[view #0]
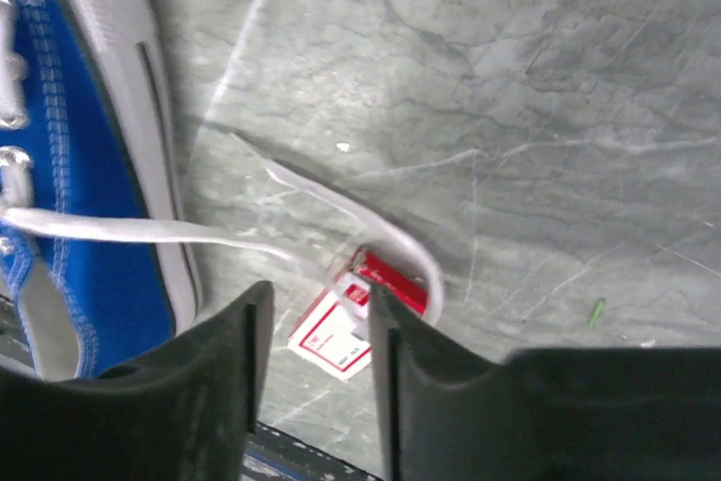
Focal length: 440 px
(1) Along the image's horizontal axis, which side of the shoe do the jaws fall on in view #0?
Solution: Right
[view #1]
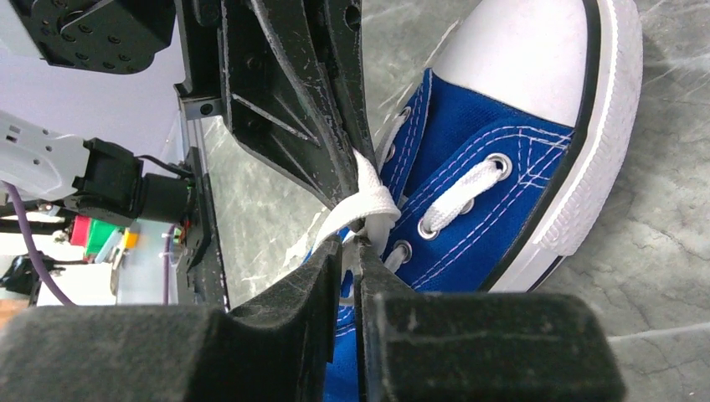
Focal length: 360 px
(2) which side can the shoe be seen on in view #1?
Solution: Right
